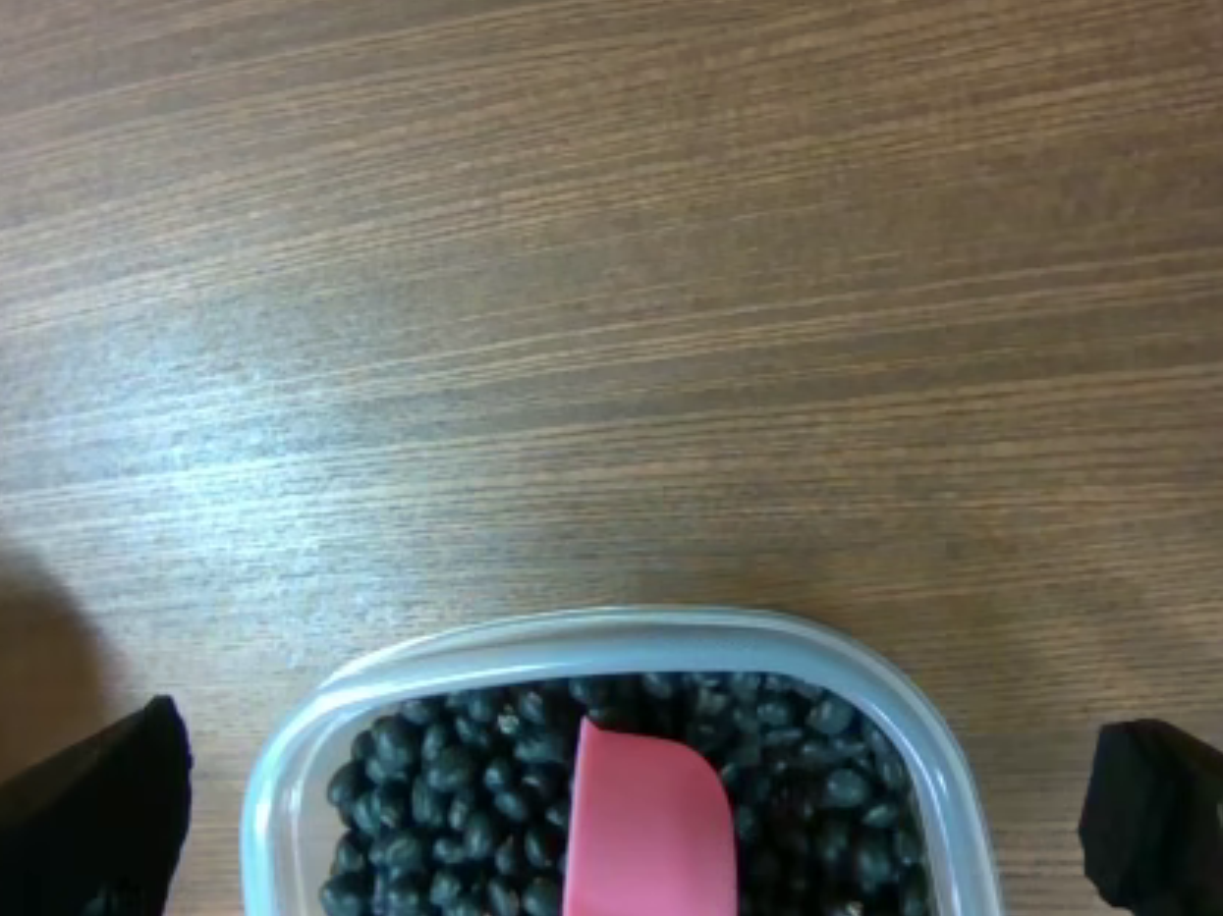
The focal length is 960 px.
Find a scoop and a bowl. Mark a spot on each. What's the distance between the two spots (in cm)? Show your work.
Scoop: pixel (652, 826), depth ~ 19.4 cm
Bowl: pixel (614, 637), depth ~ 19.8 cm
Offset across the image ~ 3.8 cm
Depth offset = 19.8 - 19.4 = 0.4 cm
Total distance = sqrt(offset across the image**2 + depth offset**2) = sqrt(3.8**2 + 0.4**2) = 3.8 cm
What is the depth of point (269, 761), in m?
0.21
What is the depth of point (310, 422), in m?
0.30
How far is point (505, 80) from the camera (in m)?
0.28
